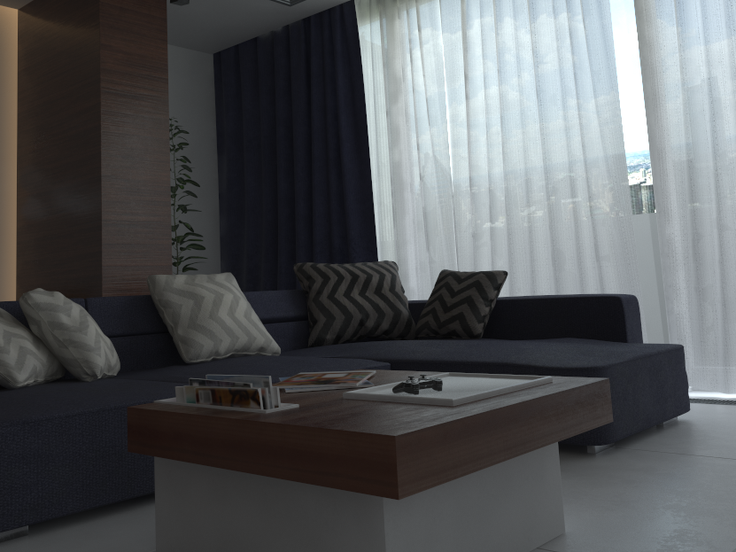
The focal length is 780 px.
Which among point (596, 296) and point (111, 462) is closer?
point (111, 462)

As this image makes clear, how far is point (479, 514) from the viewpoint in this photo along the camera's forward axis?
1644 mm

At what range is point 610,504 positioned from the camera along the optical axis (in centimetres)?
210

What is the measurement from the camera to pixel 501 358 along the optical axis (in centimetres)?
293

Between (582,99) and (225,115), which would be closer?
(582,99)

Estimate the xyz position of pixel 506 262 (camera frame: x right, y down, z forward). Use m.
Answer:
(0.81, -0.08, 4.61)

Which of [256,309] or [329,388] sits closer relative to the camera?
[329,388]

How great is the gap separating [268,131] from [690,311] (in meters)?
3.26

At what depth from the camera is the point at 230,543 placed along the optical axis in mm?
1708

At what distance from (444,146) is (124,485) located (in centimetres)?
314

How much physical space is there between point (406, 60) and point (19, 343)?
3219mm

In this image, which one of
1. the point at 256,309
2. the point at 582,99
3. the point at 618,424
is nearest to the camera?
the point at 618,424

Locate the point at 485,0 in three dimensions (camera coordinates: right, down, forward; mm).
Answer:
(718, -1667, 4608)

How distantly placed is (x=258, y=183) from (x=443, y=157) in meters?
1.68

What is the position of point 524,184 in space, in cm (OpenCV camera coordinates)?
(90, -52, 447)

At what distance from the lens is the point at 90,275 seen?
436 centimetres

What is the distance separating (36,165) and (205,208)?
153 centimetres

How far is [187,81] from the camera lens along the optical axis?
6.01m

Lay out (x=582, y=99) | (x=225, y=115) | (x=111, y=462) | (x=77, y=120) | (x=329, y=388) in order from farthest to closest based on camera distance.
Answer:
(x=225, y=115), (x=77, y=120), (x=582, y=99), (x=111, y=462), (x=329, y=388)

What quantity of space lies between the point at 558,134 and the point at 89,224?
2679 mm

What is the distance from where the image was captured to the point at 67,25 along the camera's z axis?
455cm

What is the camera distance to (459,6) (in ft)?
15.5

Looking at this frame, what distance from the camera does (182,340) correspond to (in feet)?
10.5
